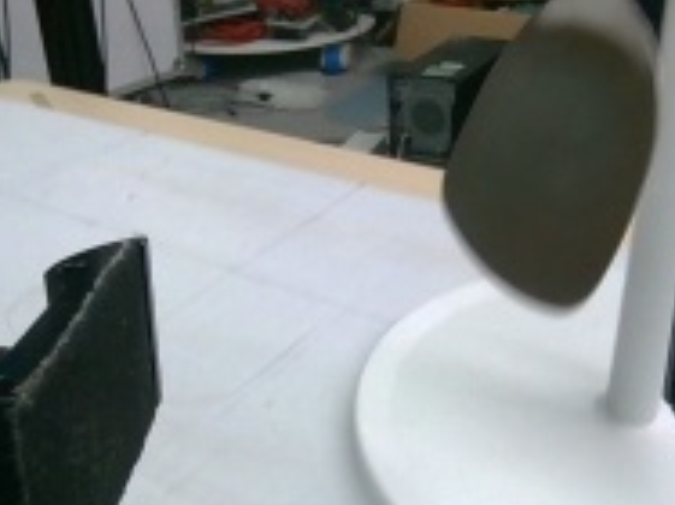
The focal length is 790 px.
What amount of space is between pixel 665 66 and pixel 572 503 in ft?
0.461

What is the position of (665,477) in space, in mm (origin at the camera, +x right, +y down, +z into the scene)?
(111, 76, 264)

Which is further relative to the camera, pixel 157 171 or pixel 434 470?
pixel 157 171

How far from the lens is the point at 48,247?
44.7 centimetres

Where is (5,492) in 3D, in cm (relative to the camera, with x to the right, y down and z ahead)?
(-2.8, 2.1, 6.7)

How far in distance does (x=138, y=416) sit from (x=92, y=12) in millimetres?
1582

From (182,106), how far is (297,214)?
2.382m

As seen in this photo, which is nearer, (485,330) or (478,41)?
(485,330)

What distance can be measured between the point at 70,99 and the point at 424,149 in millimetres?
1114

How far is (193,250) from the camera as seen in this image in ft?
1.433

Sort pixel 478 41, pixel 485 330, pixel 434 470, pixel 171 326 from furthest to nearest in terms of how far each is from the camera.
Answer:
pixel 478 41, pixel 171 326, pixel 485 330, pixel 434 470

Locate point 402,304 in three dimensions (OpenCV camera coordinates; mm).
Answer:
(32, 26, 384)

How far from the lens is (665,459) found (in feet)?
0.892

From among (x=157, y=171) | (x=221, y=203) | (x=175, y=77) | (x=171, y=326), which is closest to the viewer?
(x=171, y=326)

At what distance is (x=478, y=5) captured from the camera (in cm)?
286.3

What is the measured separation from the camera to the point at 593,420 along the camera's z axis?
0.291 m

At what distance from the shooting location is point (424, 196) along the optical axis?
0.493 meters

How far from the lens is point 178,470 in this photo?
287 millimetres

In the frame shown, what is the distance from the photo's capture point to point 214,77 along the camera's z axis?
120.72 inches

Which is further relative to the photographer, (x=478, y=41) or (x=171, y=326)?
(x=478, y=41)

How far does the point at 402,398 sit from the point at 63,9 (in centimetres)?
138.2

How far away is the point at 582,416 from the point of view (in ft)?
0.961

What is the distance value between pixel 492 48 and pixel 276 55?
55.70 inches
